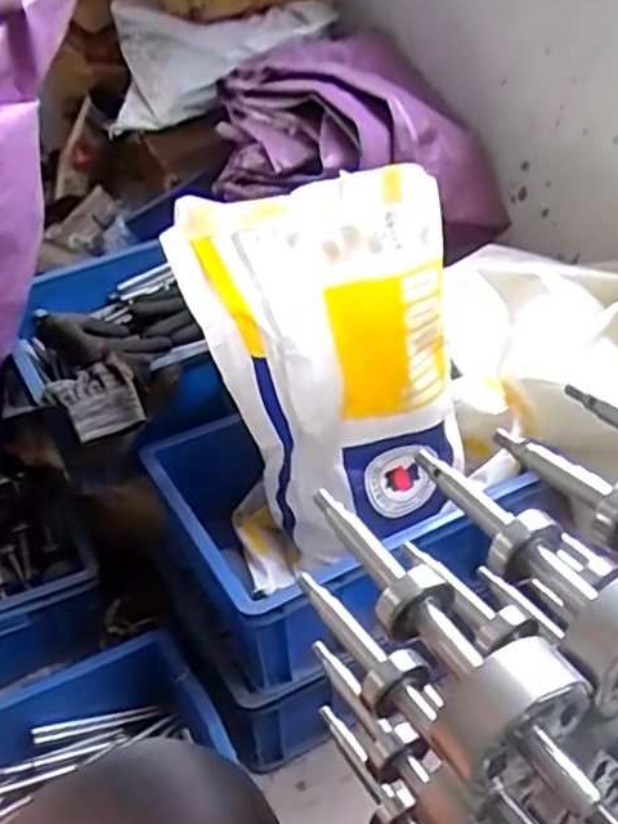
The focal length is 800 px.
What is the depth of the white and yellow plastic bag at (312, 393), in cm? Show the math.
Edges: (269, 196), (326, 564)
Physical size ≈ 38.8 cm
Size in pixels = √((326 - 269)² + (564 - 196)²) = 372 px
Depth = focal length × physical size / size in pixels = 800 × 38.8 / 372 = 83.4 cm
